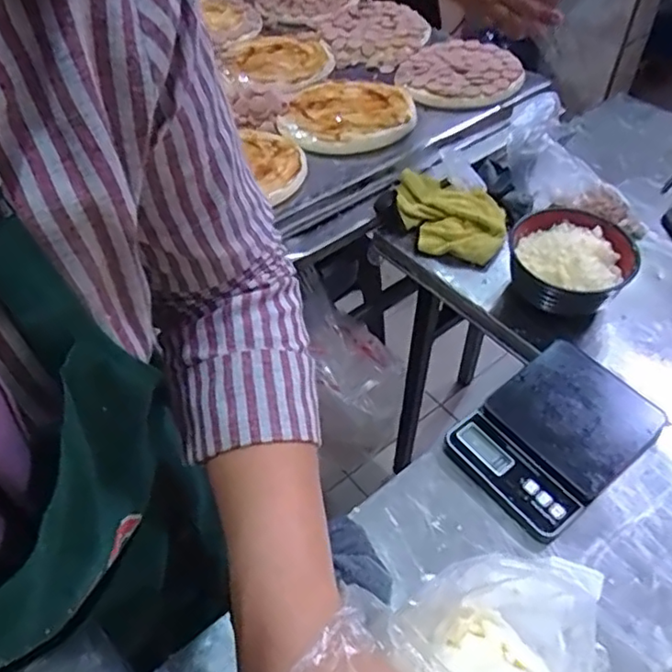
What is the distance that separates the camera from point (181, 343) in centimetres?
35.6

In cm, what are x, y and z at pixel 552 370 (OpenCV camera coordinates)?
(21.7, 3.5, 60.0)

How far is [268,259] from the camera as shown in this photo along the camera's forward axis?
14.49 inches

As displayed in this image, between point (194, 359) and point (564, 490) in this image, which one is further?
point (564, 490)

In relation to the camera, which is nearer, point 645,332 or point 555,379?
point 555,379

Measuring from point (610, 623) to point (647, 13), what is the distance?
1.700 metres

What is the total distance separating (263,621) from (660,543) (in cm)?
40.5

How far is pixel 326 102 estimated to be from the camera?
90.7cm

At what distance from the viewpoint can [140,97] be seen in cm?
23.3

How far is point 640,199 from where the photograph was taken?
2.868 ft

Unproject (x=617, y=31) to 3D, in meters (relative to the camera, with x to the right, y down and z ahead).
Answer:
(0.784, -0.848, 1.669)

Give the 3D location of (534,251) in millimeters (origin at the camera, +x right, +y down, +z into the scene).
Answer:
(236, -101, 710)

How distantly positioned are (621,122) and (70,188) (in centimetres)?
102.6

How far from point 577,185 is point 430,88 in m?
0.266

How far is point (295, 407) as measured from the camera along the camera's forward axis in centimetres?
33.4

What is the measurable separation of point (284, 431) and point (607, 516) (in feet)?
1.168

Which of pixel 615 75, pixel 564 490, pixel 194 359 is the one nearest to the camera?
pixel 194 359

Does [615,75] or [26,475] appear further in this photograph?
[615,75]

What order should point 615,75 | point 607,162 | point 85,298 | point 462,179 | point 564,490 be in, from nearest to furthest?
point 85,298 < point 564,490 < point 462,179 < point 607,162 < point 615,75

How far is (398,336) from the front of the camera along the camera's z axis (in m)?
1.304

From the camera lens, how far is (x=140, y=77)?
0.751ft

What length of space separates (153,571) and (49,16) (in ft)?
1.316

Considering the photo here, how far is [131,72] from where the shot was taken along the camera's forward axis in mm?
227
